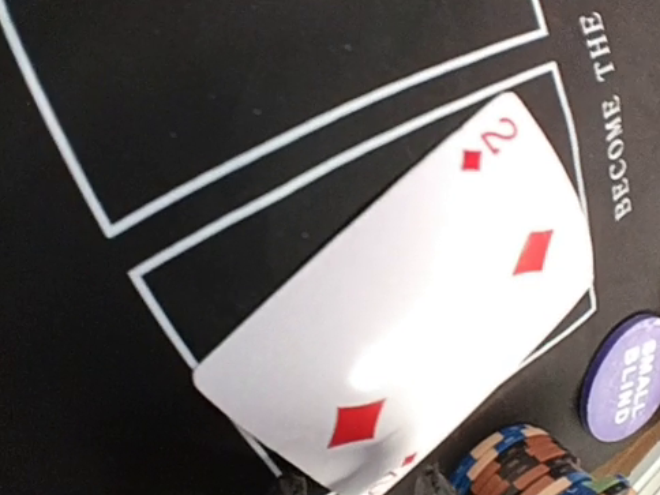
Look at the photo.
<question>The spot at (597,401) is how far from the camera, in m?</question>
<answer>0.123 meters.</answer>
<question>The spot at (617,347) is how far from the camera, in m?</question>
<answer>0.120 meters.</answer>
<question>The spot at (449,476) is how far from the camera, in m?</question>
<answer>0.113 meters.</answer>
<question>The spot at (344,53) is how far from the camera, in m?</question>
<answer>0.073 meters.</answer>
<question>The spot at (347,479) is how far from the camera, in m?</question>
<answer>0.097 meters.</answer>
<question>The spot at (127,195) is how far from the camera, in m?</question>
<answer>0.067 meters.</answer>
